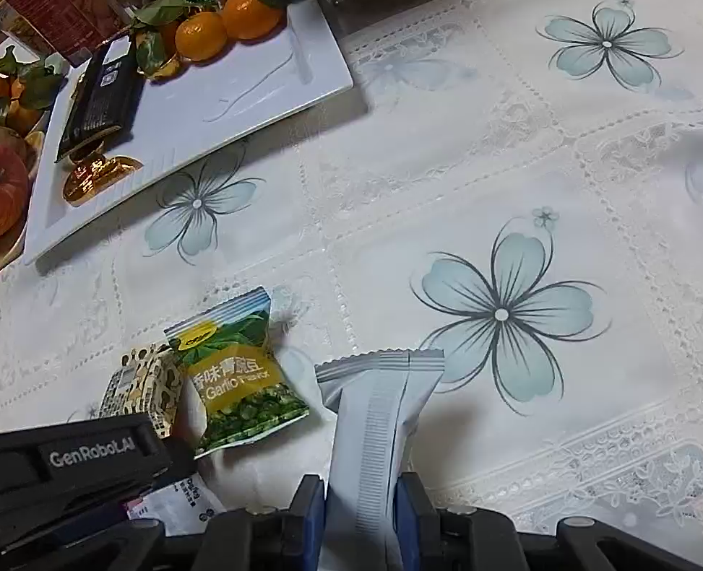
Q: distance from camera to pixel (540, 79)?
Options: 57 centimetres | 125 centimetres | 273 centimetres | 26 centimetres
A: 26 centimetres
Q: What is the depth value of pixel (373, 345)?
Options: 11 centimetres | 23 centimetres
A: 23 centimetres
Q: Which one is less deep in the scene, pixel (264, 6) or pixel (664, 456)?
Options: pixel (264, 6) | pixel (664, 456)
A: pixel (664, 456)
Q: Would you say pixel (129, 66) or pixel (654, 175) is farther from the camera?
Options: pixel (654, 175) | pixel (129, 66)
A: pixel (129, 66)
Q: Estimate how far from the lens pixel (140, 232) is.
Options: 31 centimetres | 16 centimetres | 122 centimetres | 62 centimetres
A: 31 centimetres
